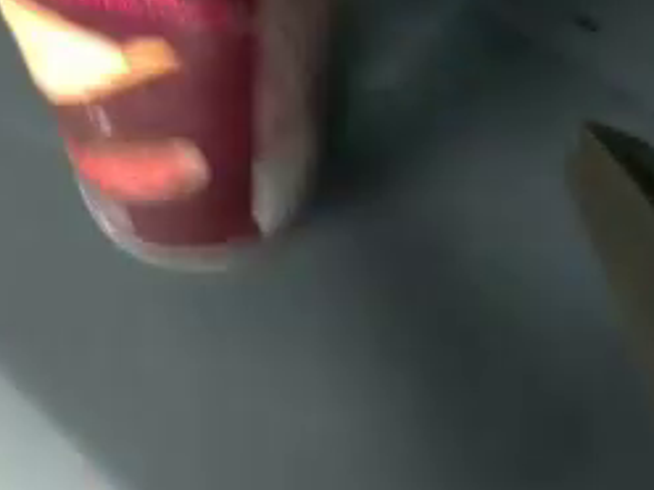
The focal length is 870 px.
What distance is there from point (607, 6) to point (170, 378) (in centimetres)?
15.0

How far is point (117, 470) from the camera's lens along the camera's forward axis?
0.726 feet

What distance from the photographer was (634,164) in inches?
4.55

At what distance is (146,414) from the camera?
22.7 centimetres

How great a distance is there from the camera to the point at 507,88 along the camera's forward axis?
264 mm

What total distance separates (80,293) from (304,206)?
0.224ft

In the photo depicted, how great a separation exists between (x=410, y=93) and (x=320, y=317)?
0.07 m

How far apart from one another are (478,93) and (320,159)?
0.05 m

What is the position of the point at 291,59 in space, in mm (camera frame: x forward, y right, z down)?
(180, -8, -39)

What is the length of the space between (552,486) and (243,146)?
0.11 meters

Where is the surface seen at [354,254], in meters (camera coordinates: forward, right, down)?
(0.247, 0.007, 0.002)

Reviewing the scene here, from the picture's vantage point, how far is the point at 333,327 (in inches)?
9.40

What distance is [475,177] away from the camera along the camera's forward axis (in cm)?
25.6

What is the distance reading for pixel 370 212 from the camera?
0.824 ft

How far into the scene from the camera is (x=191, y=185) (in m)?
0.20

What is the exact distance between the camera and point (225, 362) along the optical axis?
0.767 ft

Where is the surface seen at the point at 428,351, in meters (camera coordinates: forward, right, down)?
(0.238, 0.025, 0.028)

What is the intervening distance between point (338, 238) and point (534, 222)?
5.4cm
